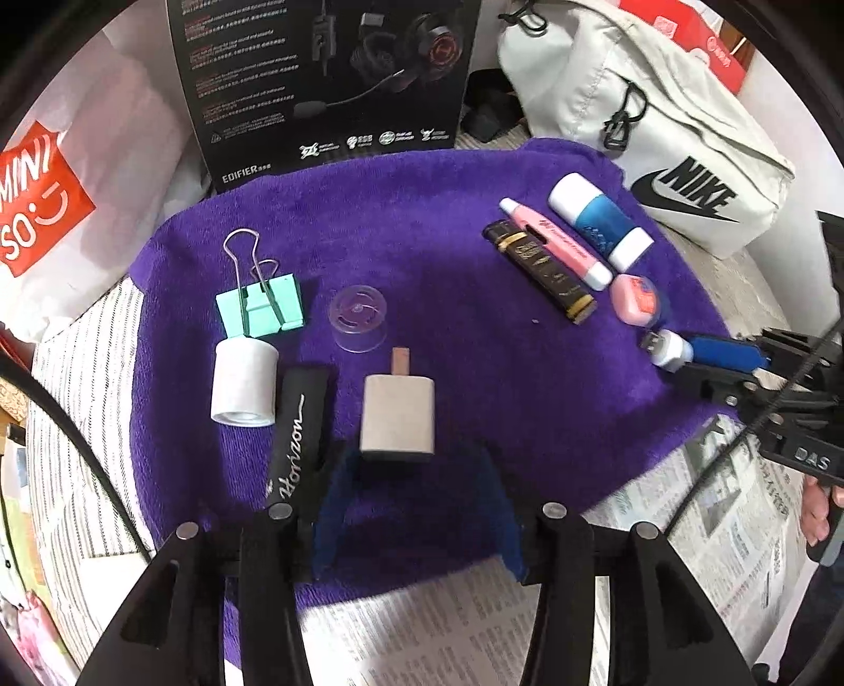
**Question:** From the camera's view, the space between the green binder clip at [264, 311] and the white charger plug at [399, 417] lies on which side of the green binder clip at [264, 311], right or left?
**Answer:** Right

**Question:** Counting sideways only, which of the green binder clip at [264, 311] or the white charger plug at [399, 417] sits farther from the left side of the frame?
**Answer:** The white charger plug

